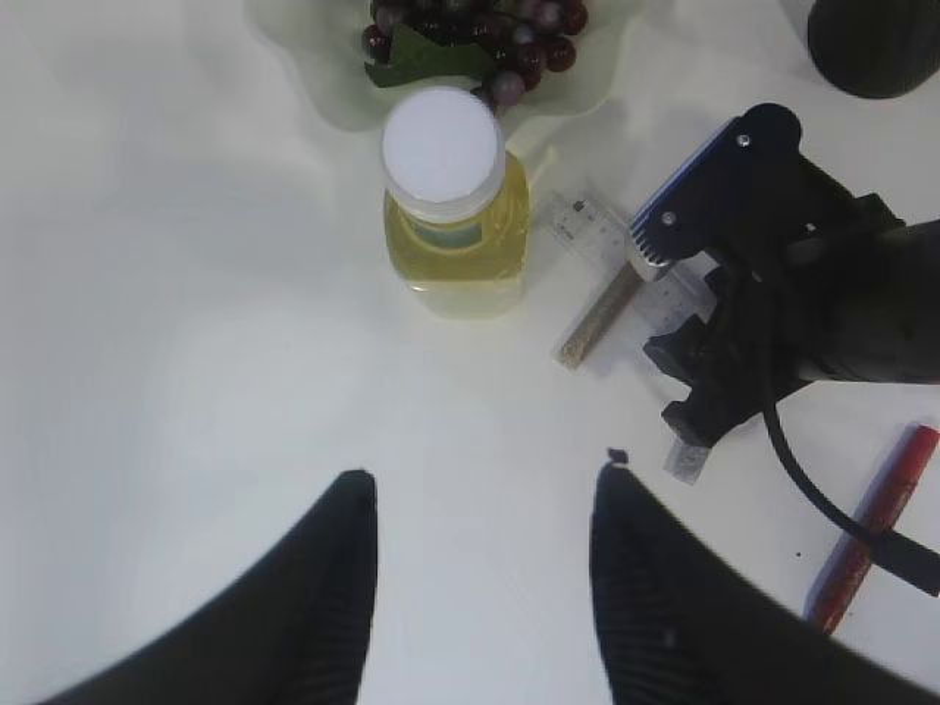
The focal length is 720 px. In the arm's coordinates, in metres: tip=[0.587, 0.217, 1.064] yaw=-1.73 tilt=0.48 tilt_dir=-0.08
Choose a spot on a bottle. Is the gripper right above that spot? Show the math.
Bottle: pixel (456, 184)
Going straight down, the gripper lands at: (498, 442)
Error right in the picture ≈ -0.011 m
Error up in the picture ≈ 0.089 m
Picture right, in the arm's axes = (cos(yaw), sin(yaw)) = (cos(-1.73), sin(-1.73)) = (-0.159, -0.987)
Picture up, in the arm's axes = (-sin(yaw), cos(yaw)) = (0.987, -0.159)
Move = error right * picture right + error up * picture up = -0.011 * (-0.159, -0.987) + 0.089 * (0.987, -0.159) = (0.090, -0.003) m
Target = tip + move = (0.587, 0.217) + (0.090, -0.003) = (0.677, 0.214) m
Length of the move = sqrt(0.090^2 + (-0.003)^2) = 0.090 m
Lined up (within 0.02 m)? 0.090 >= 0.02, so no
